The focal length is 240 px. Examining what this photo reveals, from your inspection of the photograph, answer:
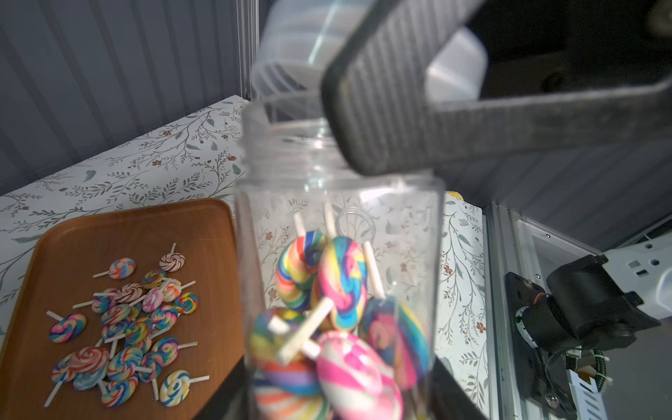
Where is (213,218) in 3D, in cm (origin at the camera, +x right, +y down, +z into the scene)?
(-19.6, 1.3, 37.7)

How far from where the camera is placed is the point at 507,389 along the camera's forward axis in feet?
1.028

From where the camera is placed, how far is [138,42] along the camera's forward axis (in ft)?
1.337

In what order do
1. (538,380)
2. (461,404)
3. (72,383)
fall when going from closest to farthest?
(461,404), (72,383), (538,380)

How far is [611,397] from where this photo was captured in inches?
13.51

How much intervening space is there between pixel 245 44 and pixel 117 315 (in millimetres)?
614

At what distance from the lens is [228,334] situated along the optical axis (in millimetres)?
280

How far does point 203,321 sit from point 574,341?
47.1 centimetres

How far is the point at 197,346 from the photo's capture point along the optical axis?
10.41 inches

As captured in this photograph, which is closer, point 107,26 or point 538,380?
point 538,380

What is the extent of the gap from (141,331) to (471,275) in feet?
1.606

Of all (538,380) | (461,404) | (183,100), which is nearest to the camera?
(461,404)

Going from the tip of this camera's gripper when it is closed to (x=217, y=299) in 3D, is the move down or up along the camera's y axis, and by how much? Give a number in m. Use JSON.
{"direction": "down", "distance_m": 0.058}

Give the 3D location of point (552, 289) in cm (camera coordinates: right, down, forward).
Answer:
(29.3, 10.2, 31.8)

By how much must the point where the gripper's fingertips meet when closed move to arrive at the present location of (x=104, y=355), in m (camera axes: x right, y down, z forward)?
(-0.234, 0.087, 0.141)

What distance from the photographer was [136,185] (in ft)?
1.272

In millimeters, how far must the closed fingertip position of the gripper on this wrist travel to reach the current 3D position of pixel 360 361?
42

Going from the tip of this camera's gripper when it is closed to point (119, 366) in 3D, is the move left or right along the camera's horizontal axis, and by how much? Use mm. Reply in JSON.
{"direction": "left", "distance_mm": 215}

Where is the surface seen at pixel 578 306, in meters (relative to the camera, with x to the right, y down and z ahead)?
(0.294, 0.110, 0.285)

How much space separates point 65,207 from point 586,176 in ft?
3.045

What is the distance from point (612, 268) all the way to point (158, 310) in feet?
1.732

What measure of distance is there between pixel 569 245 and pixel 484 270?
0.289m

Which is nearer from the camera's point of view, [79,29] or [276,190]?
[276,190]

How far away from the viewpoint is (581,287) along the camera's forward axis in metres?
0.286

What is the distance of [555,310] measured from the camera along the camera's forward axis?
32.7 cm

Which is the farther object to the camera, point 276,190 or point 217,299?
point 217,299

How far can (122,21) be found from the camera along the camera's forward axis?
1.235 ft
